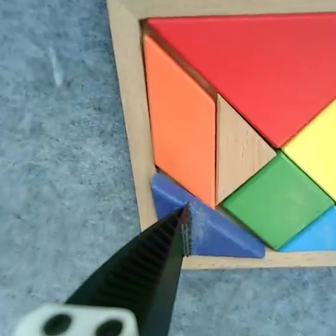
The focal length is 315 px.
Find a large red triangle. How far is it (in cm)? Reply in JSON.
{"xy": [284, 70], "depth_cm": 11.7}
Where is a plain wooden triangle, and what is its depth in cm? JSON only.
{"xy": [239, 150], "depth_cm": 13.0}
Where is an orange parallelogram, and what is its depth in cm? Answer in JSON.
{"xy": [180, 126], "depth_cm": 12.7}
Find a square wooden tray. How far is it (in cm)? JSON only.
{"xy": [127, 105], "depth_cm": 12.6}
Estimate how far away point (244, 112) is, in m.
0.123
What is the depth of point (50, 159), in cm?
14.1
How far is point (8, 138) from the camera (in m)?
0.137
